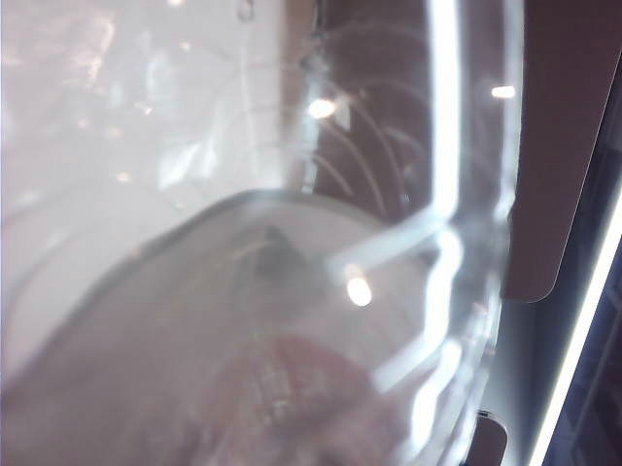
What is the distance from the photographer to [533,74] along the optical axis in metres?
0.472

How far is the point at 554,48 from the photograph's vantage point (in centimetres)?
46.0

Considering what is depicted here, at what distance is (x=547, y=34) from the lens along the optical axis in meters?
0.457

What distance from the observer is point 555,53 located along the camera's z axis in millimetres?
461

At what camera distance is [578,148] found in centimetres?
48.3

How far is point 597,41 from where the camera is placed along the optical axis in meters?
0.446

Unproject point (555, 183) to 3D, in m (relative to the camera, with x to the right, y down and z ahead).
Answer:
(0.270, -0.054, 0.502)

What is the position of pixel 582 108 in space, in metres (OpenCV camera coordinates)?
(0.281, -0.131, 0.470)

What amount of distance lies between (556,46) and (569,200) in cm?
16.7

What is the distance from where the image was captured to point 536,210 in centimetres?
51.9

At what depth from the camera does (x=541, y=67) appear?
1.538 feet

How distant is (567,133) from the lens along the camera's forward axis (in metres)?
0.482

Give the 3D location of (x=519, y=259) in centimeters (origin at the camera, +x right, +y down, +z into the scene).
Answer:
(24.9, 3.4, 54.4)
